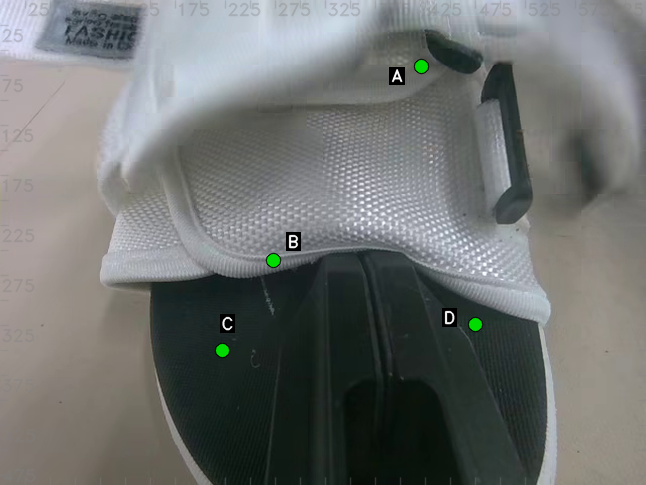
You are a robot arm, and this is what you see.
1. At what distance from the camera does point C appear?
9.2 centimeters
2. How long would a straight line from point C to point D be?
5.8 centimeters
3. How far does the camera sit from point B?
8.6 centimeters
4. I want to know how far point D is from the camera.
9.0 centimeters
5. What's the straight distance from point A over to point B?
5.6 centimeters
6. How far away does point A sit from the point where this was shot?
9.1 centimeters
